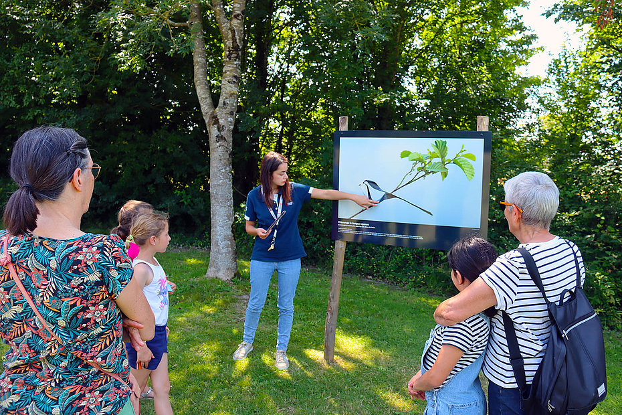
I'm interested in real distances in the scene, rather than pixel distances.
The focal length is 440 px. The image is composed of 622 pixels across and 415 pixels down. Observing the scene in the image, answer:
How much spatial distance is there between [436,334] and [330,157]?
7.25m

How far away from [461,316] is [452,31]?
10.5 metres

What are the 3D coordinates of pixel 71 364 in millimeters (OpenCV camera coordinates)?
(-846, 555, 1567)

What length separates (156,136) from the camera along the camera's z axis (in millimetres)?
11445

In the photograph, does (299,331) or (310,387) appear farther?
(299,331)

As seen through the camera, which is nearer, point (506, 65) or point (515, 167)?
point (515, 167)

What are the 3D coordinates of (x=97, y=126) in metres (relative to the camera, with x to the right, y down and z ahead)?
(-5.58, -2.11, 11.60)

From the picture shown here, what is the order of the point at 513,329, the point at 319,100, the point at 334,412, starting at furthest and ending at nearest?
the point at 319,100, the point at 334,412, the point at 513,329

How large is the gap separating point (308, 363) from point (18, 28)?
428 inches

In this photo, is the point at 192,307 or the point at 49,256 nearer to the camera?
the point at 49,256

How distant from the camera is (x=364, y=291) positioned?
7594 millimetres

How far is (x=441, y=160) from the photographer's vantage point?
156 inches

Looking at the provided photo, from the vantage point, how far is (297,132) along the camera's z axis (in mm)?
11125

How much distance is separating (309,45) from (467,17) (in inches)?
164

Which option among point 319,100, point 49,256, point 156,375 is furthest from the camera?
point 319,100

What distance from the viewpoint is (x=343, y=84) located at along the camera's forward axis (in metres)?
9.02

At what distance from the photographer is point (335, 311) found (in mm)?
4543

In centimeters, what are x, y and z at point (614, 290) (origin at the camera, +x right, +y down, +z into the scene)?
(421, 114, 613)

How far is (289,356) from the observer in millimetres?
4629

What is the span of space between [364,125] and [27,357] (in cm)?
934

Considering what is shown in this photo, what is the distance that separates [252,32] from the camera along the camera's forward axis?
11.1 metres

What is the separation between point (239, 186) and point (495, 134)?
646 cm

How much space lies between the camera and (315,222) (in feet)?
30.3
